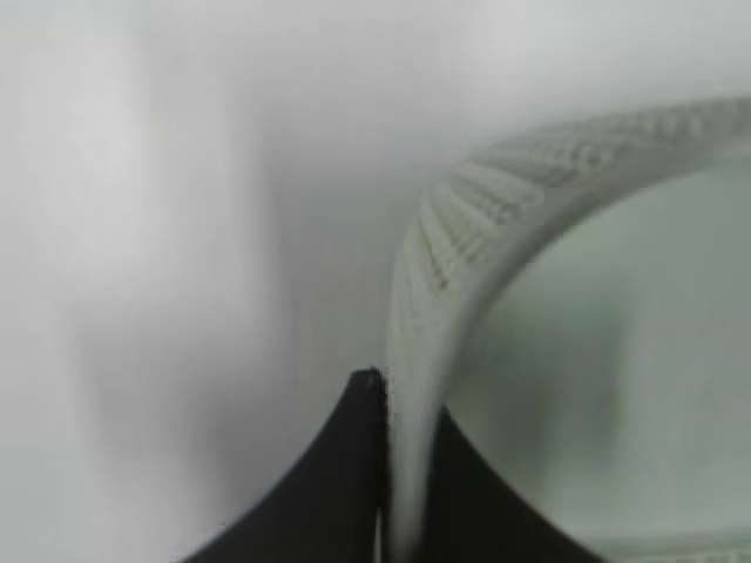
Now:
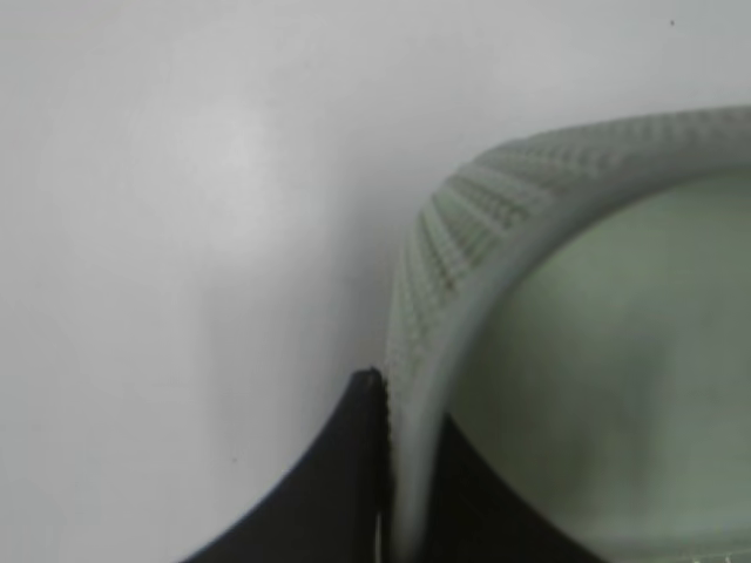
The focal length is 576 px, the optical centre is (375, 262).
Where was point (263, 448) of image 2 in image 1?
[132, 537]
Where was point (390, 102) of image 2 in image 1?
[278, 60]
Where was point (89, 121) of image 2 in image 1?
out of view
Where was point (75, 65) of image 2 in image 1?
out of view
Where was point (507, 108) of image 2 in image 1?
[449, 68]
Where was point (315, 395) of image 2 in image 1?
[199, 466]
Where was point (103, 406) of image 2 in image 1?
out of view
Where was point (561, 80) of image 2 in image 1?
[523, 27]
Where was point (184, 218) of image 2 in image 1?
out of view
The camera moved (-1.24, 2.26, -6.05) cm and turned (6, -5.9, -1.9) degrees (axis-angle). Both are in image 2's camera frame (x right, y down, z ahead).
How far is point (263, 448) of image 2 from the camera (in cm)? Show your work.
In image 1: (132, 537)
Lens distortion: small
With the camera's turn undone = (132, 537) rotated by (-6, 5.9, 1.9) degrees = (178, 595)
Shift in y = 595 - 448 = 147 px
Pixels from centre = 595 - 262 = 333 px
Depth = (focal length * move down - pixels from centre * move ahead) / shift = (576 * 2.26 - 333 * (-6.05)) / 147 = (1301.76 - (-2014.65)) / 147 = 3316.41 / 147 = 22.6 cm
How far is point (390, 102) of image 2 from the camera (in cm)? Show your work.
In image 1: (278, 60)
Lens distortion: small
With the camera's turn undone = (278, 60) rotated by (-6, 5.9, 1.9) degrees = (346, 125)
Shift in x = 346 - 390 = -44 px
Pixels from centre = 346 - 375 = -29 px
Depth = (focal length * move right - pixels from centre * move ahead) / shift = (576 * (-1.24) - (-29) * (-6.05)) / (-44) = (-714.24 - 175.45) / (-44) = -889.69 / (-44) = 20.2 cm
